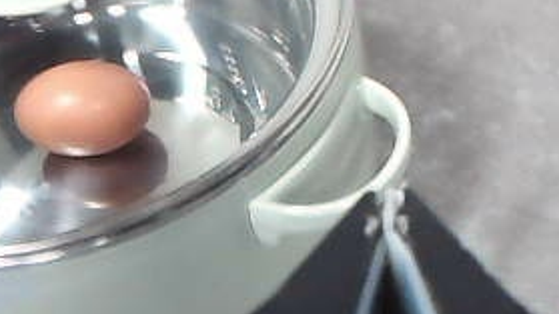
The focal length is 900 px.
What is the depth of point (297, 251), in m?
0.343
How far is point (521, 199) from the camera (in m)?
0.455
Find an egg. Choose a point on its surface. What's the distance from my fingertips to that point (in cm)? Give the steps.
Where the fingertips would meet: pixel (387, 213), depth ≈ 13.4 cm
Egg: pixel (85, 107), depth ≈ 40.1 cm
Forward = object depth − fingertip depth = 40.1 − 13.4 = 26.7 cm
Right of the fingertips ≈ -13.4 cm
Down from the fingertips ≈ 0.4 cm
Distance = √(forward² + right² + down²) = √(26.7² + (-13.4)² + 0.4²) = 29.9 cm
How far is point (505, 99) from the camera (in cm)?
50.3
